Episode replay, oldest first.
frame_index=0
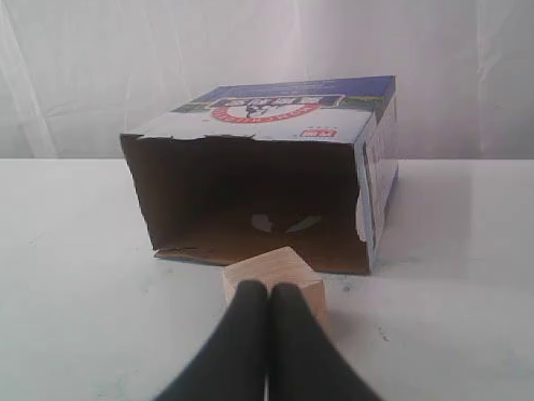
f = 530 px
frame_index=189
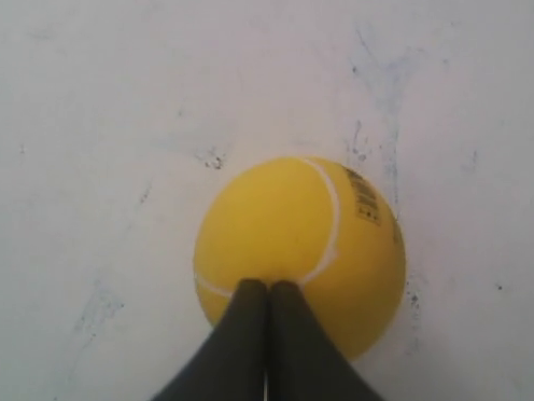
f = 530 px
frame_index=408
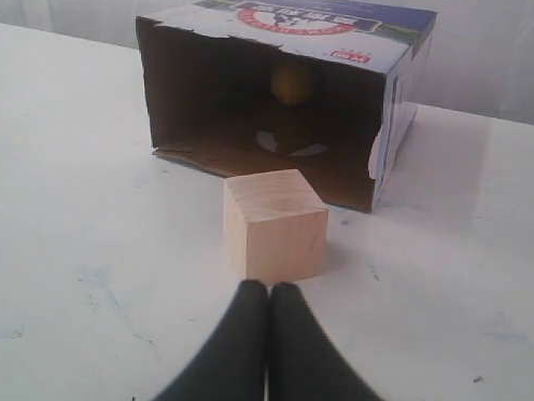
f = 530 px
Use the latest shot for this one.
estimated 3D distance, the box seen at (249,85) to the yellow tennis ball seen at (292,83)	74 mm.
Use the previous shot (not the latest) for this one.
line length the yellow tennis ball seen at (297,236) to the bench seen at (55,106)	90 mm.
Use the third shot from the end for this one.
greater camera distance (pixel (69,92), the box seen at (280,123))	Pixel (69,92).
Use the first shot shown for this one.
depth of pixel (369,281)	478 mm.
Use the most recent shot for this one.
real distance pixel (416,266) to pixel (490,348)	84 mm.
